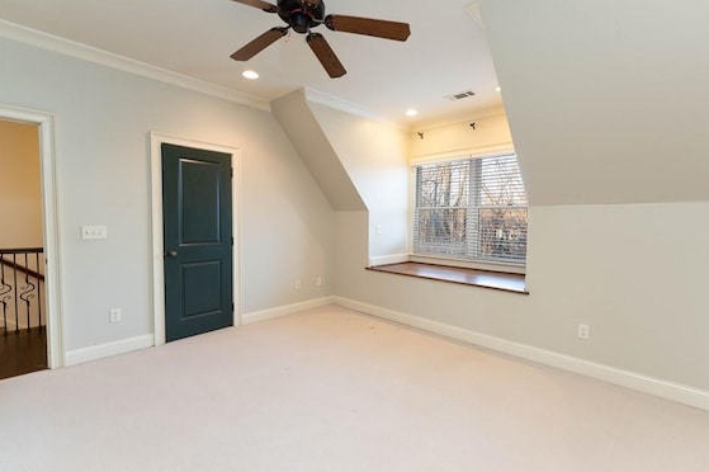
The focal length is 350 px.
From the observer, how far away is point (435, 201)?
501 cm

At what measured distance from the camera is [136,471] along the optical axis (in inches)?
70.7

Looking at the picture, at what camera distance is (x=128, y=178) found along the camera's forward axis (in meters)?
3.34

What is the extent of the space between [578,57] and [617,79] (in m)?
0.26

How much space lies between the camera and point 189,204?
12.2ft

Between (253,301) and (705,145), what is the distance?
4.28m

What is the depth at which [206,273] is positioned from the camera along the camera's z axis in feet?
12.7

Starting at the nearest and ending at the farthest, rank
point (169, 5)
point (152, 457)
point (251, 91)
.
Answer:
point (152, 457)
point (169, 5)
point (251, 91)

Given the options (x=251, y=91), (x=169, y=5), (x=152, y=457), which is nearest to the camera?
(x=152, y=457)

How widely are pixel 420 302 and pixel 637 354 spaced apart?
2020mm

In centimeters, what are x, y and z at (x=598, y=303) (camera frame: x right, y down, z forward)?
(200, 56, 275)

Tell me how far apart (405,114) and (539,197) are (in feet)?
7.22

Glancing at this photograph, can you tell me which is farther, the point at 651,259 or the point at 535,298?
the point at 535,298

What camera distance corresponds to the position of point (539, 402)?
7.75ft

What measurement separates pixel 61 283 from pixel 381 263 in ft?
11.1

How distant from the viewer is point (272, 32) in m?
2.11

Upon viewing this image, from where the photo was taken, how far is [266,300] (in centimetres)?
441

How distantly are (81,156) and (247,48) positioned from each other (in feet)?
6.17

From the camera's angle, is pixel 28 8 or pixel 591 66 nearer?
pixel 591 66

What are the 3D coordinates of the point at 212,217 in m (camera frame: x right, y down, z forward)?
(-1.54, -0.20, 3.88)

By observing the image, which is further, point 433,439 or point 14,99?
point 14,99

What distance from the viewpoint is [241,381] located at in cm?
275

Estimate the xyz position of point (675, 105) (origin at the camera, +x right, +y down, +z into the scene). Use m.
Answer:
(1.91, -0.77, 1.99)
